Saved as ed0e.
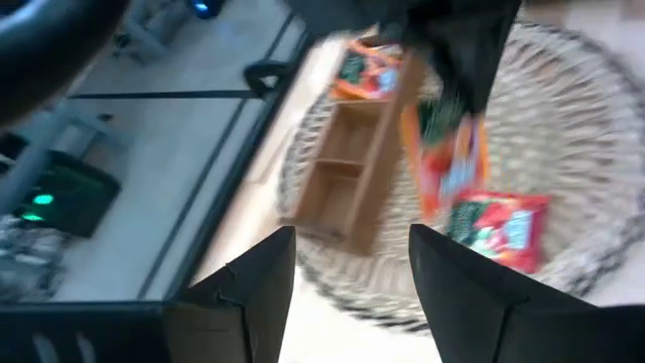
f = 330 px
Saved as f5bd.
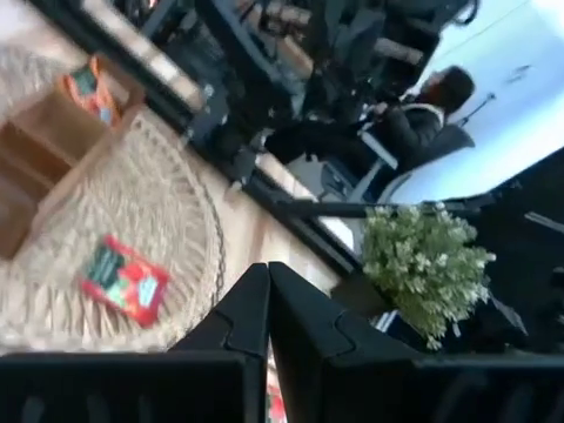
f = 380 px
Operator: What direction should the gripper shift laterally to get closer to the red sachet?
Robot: Left.
